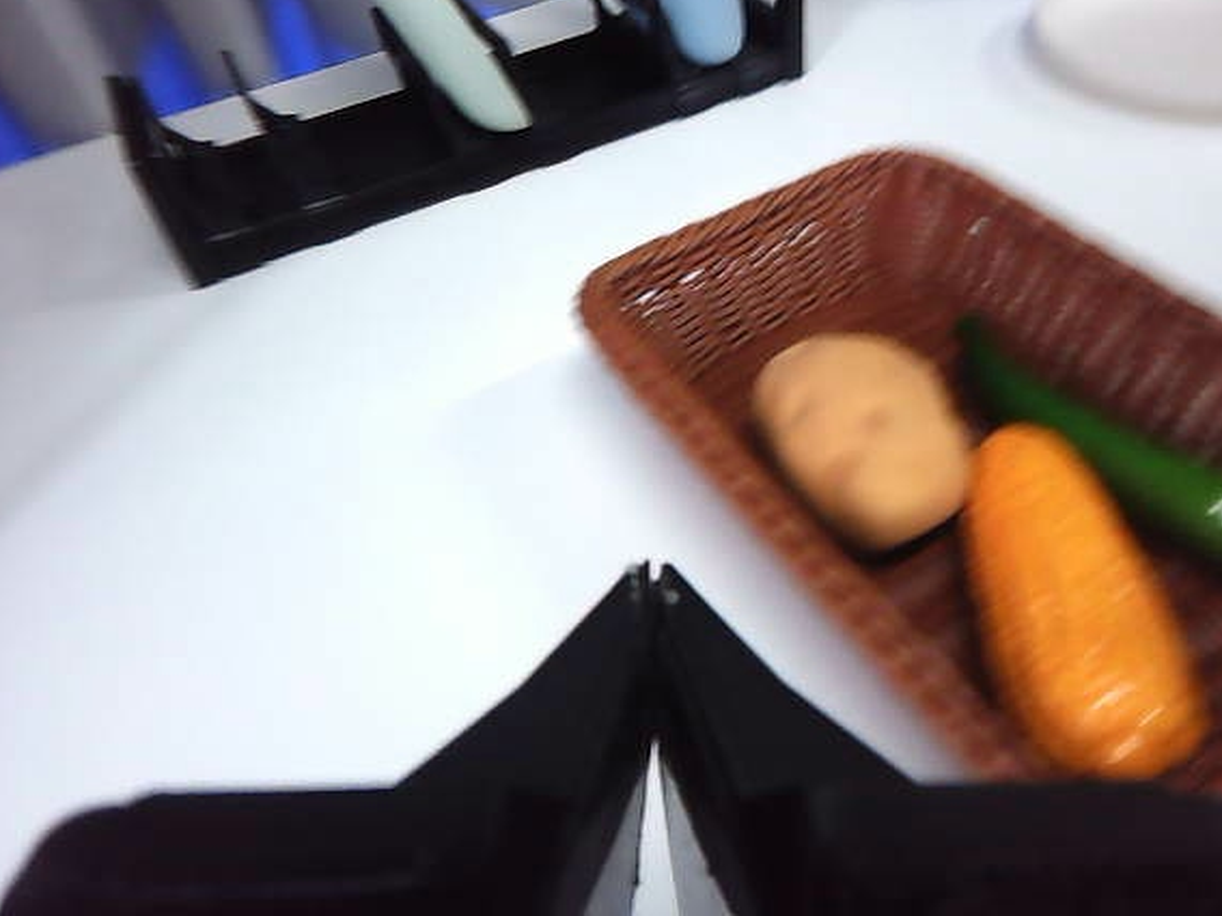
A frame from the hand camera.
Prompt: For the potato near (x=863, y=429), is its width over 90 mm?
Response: Nope

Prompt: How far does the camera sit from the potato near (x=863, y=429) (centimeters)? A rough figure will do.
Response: About 33 cm

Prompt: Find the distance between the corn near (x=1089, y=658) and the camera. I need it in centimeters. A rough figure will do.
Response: About 28 cm

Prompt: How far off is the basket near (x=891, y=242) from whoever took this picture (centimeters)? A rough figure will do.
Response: About 46 cm

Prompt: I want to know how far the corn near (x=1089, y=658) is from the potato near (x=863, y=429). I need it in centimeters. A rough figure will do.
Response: About 10 cm

